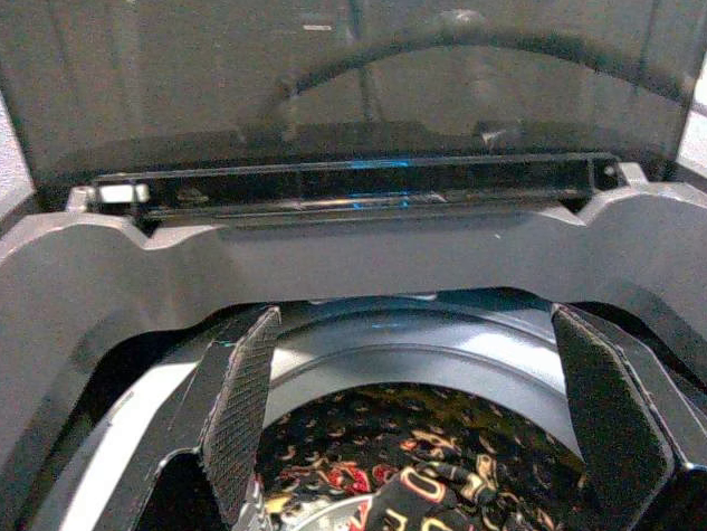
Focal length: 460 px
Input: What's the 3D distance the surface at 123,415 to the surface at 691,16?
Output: Roughly 408 mm.
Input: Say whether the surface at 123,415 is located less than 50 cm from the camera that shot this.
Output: yes
